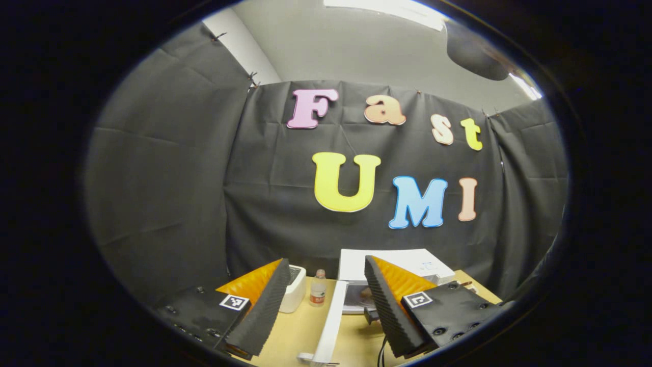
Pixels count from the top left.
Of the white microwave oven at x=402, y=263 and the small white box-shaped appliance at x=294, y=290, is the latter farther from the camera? No
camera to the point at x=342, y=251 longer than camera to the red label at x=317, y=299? Yes
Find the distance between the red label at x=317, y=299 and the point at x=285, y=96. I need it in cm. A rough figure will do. 126
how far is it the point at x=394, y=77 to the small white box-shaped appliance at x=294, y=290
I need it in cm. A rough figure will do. 279
